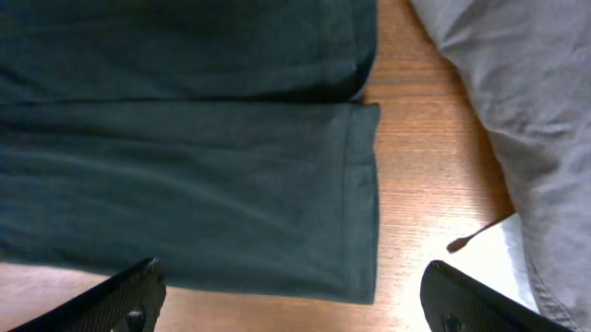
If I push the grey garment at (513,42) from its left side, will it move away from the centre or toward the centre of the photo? away from the centre
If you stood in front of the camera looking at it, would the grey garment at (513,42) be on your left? yes
